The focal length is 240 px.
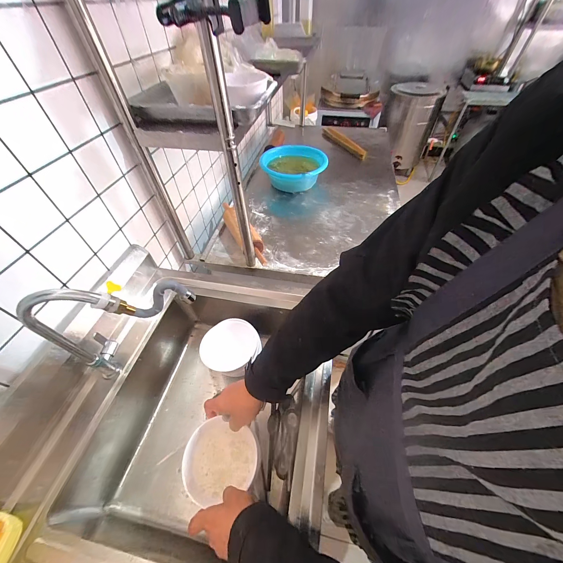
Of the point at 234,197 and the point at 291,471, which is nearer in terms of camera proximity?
the point at 291,471

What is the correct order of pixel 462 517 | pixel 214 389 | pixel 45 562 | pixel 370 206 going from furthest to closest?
pixel 370 206, pixel 214 389, pixel 45 562, pixel 462 517

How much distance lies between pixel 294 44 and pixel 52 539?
202.7 cm

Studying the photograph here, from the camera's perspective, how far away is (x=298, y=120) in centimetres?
248.6

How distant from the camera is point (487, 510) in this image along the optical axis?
0.545 feet

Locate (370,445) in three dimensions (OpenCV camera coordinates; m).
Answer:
(0.120, 0.223, 0.327)

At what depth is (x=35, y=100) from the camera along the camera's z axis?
0.439m

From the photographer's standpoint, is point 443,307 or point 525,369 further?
point 443,307

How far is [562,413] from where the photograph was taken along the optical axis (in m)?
0.118

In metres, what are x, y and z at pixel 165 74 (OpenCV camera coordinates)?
(-0.319, -0.571, 0.666)

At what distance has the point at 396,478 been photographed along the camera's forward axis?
0.267 metres

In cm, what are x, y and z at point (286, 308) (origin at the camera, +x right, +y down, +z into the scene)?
(1.5, 7.6, 67.9)

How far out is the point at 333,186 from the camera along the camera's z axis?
51.08 inches

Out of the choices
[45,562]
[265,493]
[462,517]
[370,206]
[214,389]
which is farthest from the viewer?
[370,206]

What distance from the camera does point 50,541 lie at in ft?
1.303

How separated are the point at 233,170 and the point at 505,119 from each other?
571mm

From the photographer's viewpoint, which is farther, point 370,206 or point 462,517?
point 370,206

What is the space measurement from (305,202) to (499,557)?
1212 millimetres

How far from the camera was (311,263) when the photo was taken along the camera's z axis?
36.98 inches

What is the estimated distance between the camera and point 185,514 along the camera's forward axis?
560mm

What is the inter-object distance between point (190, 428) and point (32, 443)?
12.68 inches

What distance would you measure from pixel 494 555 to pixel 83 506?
700mm

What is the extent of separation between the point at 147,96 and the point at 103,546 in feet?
3.244
